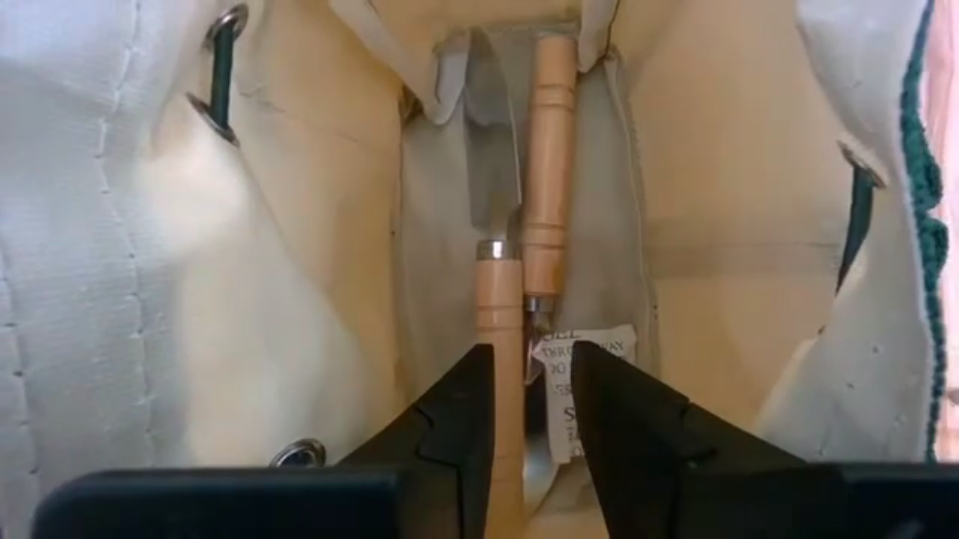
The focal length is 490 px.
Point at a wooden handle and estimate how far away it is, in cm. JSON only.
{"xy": [555, 83], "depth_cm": 16.2}
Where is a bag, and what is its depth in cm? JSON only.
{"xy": [237, 279], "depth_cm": 7.1}
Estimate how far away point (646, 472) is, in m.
0.068
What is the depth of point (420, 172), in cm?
17.8
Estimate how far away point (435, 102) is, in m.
0.170
